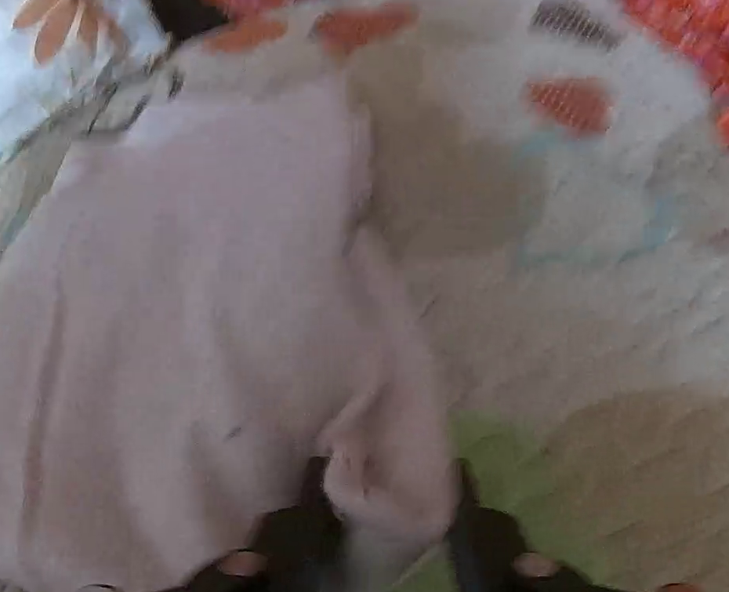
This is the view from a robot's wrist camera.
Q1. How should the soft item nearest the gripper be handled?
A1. Grip it gently, without tugging.

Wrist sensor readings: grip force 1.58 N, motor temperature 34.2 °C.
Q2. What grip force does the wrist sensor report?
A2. The reported grip force is 1.58 N.

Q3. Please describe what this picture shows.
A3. A pale pink piece of fabric lies on a patterned, light-coloured bedcover or cloth, with a dark two-jawed gripper at the bottom edge of the view.

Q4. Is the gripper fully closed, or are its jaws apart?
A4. The gripper's jaws are apart, with fabric between them.

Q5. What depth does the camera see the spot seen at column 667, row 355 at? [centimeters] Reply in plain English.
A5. 16.2 cm from the camera.

